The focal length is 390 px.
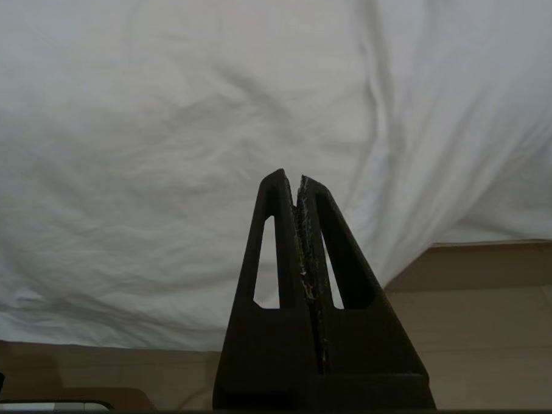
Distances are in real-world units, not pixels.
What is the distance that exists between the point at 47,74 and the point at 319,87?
255 millimetres

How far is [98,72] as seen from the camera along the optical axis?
0.367m

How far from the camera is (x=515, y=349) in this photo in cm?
77.6

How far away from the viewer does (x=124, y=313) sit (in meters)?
0.456

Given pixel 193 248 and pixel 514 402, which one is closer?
pixel 193 248

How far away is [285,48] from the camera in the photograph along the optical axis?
0.378 metres

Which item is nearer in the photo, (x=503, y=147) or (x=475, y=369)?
(x=503, y=147)

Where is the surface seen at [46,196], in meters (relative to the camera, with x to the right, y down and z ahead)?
(-0.234, -0.010, 0.395)

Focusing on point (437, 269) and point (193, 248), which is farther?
point (437, 269)

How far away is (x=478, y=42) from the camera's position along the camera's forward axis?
0.344 m

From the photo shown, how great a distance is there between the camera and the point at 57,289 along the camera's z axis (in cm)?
45.2

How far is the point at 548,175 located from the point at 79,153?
50.7 cm

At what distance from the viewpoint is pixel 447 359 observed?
76.4 cm

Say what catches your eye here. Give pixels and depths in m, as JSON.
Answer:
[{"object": "hanging duvet", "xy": [180, 137], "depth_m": 0.376}]

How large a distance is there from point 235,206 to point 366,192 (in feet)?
0.420

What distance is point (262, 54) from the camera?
14.75 inches

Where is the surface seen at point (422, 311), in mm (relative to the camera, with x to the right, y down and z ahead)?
(303, 217, 824)

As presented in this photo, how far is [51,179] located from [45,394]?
21.85 inches
